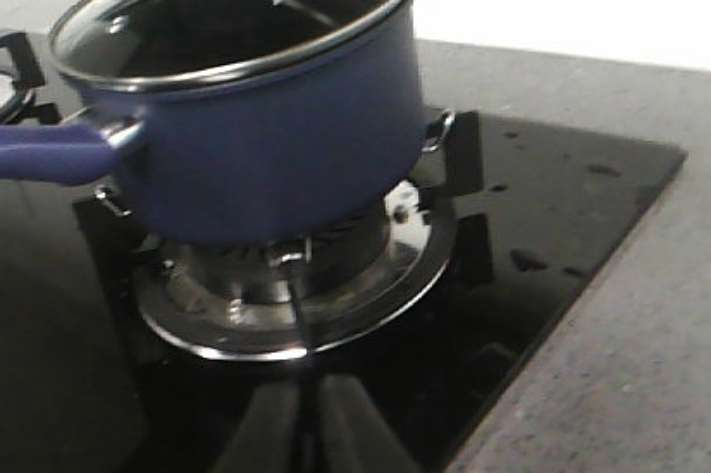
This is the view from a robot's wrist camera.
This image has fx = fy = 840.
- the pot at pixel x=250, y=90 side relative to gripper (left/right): Left.
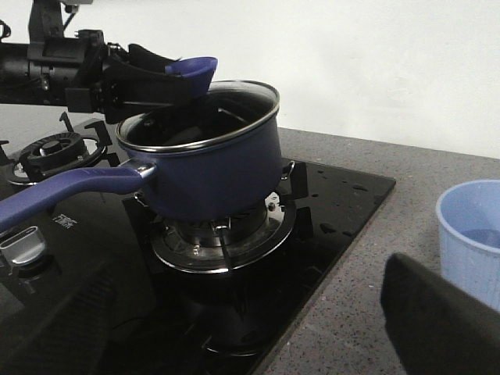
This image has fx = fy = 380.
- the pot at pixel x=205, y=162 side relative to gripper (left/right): Left.
